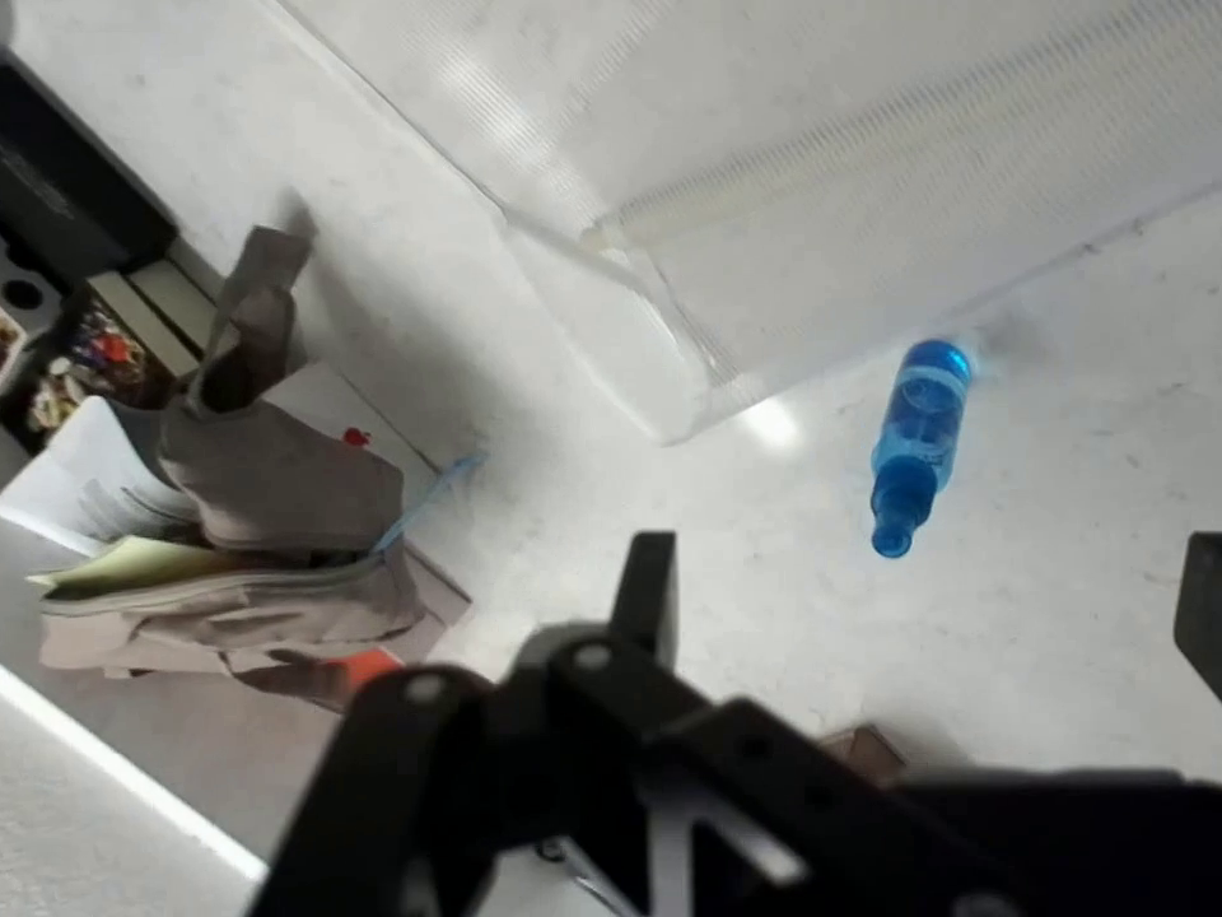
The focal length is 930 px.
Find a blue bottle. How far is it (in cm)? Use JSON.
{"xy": [915, 441], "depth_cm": 35.2}
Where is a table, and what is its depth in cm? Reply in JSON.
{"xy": [1202, 434], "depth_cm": 40.5}
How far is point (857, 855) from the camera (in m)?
0.075
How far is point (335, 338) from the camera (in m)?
0.510
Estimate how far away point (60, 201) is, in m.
0.466
